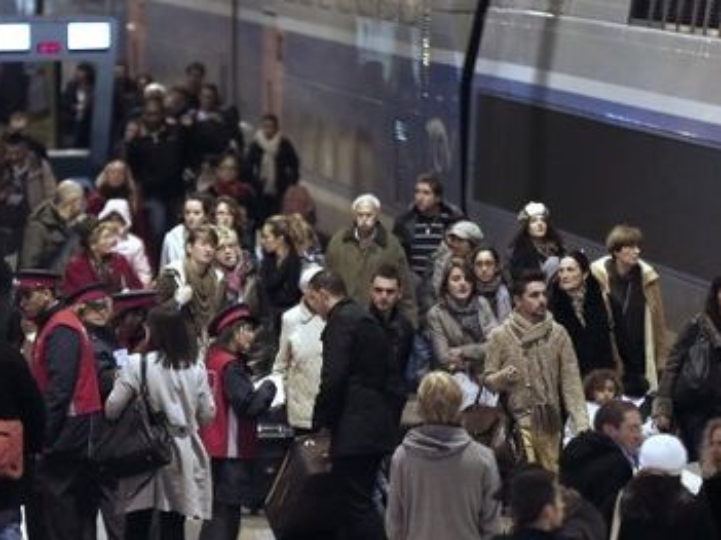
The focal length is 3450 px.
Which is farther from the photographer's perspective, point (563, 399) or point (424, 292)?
point (424, 292)

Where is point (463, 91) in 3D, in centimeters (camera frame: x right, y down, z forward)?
(71, -124, 2392)

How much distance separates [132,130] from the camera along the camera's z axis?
26516 millimetres

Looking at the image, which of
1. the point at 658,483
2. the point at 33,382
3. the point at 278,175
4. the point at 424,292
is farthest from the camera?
the point at 278,175

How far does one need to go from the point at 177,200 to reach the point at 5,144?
9.44 feet

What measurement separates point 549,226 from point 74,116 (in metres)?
14.3

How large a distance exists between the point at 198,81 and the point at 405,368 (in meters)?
13.6

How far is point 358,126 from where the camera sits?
88.0 ft

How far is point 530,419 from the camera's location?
15384 mm

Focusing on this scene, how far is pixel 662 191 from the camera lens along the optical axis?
1954 centimetres

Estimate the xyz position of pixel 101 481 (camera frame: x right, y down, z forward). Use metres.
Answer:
(-1.17, 0.96, 15.62)

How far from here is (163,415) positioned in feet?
47.6

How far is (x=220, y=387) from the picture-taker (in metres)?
15.0

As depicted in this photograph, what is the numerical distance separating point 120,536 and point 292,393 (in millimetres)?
1063

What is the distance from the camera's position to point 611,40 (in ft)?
68.4

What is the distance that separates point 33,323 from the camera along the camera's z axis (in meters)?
15.4

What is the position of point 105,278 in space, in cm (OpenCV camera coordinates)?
(-138, 4, 1861)

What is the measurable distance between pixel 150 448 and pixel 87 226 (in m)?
4.76

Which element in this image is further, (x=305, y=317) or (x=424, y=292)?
(x=424, y=292)

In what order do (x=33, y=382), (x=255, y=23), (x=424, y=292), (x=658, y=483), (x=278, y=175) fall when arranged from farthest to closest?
(x=255, y=23) → (x=278, y=175) → (x=424, y=292) → (x=33, y=382) → (x=658, y=483)

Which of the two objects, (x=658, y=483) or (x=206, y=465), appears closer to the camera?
(x=658, y=483)

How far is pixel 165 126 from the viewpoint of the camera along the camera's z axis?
26382mm

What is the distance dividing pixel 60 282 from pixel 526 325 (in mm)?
3355
